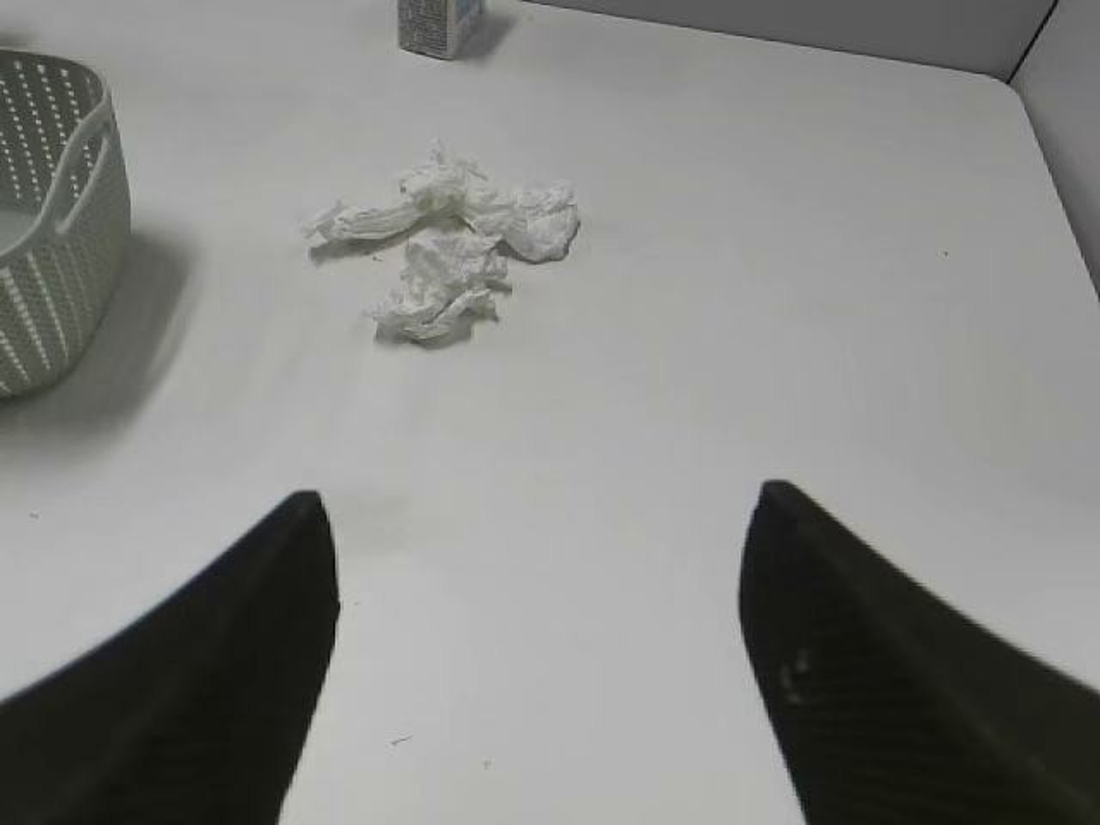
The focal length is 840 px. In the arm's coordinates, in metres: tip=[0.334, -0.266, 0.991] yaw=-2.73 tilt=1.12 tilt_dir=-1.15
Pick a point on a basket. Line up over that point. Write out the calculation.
Basket: at (62, 171)
Spot straight below the gripper: below the picture
Offset right in the picture ≈ -0.186 m
Offset up in the picture ≈ 0.222 m
Picture right, in the arm's axes = (cos(yaw), sin(yaw)) = (cos(-2.73), sin(-2.73)) = (-0.916, -0.400)
Picture up, in the arm's axes = (-sin(yaw), cos(yaw)) = (0.400, -0.916)
Move = offset right · picture right + offset up · picture up = -0.186 · (-0.916, -0.400) + 0.222 · (0.400, -0.916) = (0.259, -0.129) m
Target = tip + move = (0.334, -0.266) + (0.259, -0.129) = (0.593, -0.395) m
Length of the move = √(0.259² + (-0.129)²) = 0.289 m
Lined up to begin with (within 0.02 m)? 0.289 ≥ 0.02, so no
